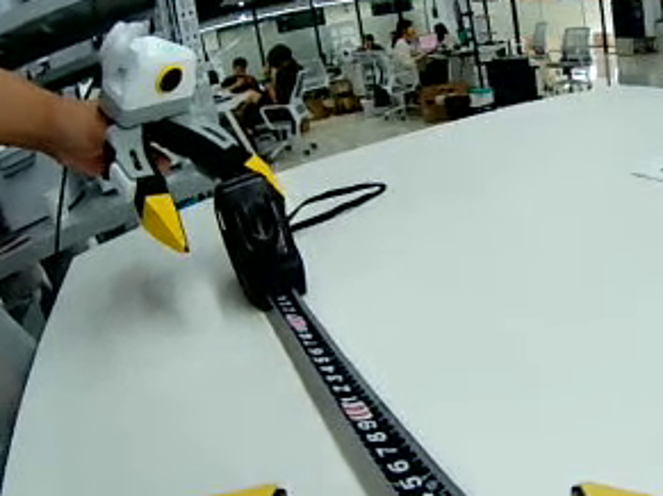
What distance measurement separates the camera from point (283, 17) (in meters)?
5.667

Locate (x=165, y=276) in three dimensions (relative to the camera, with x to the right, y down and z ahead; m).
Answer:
(-0.161, 0.026, 0.446)

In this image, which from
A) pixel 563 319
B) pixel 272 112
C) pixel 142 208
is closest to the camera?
pixel 563 319

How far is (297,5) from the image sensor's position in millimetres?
5648

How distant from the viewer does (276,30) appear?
5.703 metres

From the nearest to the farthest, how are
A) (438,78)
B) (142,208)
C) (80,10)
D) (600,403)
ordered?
(600,403), (142,208), (80,10), (438,78)

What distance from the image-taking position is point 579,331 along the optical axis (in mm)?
219

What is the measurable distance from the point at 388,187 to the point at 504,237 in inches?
8.07

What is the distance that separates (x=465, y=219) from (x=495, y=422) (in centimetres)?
23.3

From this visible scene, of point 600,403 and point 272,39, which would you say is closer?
point 600,403

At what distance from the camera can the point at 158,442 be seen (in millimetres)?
226

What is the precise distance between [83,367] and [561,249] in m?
0.358

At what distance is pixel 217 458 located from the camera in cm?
20.7

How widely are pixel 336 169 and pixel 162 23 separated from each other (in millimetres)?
1209

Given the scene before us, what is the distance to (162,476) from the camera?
20.3 cm

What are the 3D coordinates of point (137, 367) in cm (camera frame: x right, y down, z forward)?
(-13.4, 7.8, 30.3)

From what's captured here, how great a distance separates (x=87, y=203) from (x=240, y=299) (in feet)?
3.496

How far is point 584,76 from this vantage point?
4763 millimetres

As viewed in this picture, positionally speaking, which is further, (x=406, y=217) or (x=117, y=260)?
(x=117, y=260)

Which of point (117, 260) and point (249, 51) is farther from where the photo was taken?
point (249, 51)

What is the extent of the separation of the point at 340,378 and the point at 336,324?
2.58 inches

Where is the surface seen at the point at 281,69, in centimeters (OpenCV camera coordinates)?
(-51.7, -165.4, 429.2)

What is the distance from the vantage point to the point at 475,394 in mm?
202
